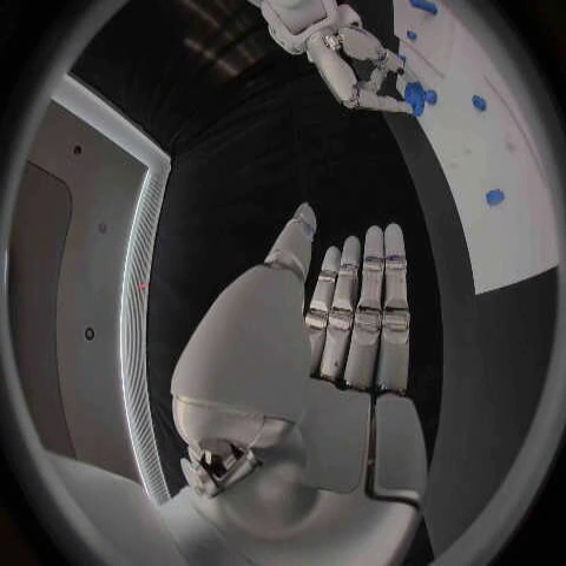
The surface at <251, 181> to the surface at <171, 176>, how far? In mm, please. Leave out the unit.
1093

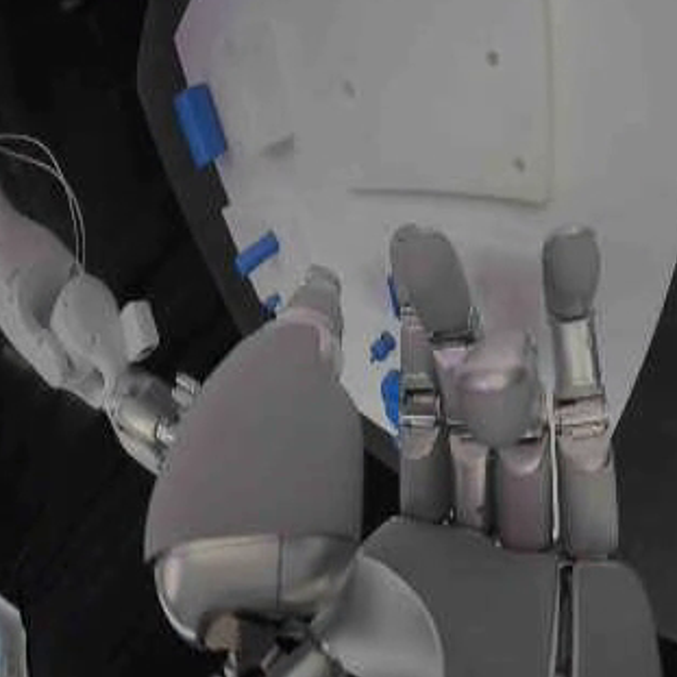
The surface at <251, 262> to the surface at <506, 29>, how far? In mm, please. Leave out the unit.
217

